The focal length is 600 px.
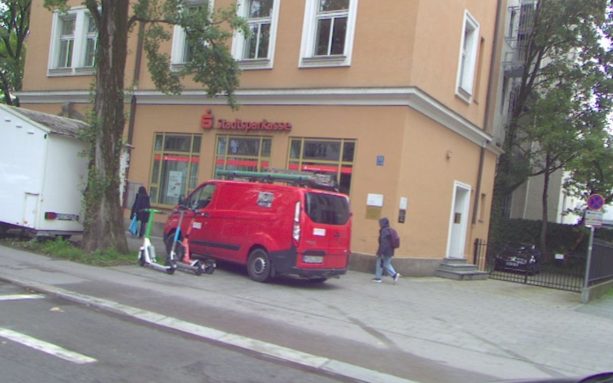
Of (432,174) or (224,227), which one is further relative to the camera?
(432,174)

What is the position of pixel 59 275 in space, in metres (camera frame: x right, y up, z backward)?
(-4.21, -1.37, -10.02)

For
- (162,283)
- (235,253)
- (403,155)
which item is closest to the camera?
(162,283)

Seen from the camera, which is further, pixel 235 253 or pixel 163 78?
pixel 163 78

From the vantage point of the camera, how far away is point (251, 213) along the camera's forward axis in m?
12.3

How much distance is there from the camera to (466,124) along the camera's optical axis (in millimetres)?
19631

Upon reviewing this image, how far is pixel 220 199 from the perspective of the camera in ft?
43.1

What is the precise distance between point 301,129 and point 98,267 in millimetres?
8316

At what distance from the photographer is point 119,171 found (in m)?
13.2

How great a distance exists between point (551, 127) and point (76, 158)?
2343 centimetres

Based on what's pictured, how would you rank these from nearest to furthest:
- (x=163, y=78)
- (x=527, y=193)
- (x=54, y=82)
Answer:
(x=163, y=78) → (x=54, y=82) → (x=527, y=193)

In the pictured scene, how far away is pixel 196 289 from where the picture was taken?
33.6 feet

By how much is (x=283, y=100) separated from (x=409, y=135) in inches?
163

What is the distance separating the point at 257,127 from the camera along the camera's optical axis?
1861 cm

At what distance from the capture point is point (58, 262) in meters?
11.5

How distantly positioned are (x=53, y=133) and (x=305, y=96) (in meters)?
7.52

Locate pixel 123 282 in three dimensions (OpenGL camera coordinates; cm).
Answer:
(-310, -148, -998)

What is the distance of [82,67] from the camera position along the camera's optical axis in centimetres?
2342

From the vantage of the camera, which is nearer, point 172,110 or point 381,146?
point 381,146

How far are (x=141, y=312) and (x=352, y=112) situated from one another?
10526 millimetres

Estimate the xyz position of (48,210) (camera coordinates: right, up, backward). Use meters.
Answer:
(-5.77, -0.40, -13.22)

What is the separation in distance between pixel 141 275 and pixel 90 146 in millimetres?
4135

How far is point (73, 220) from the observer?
543 inches
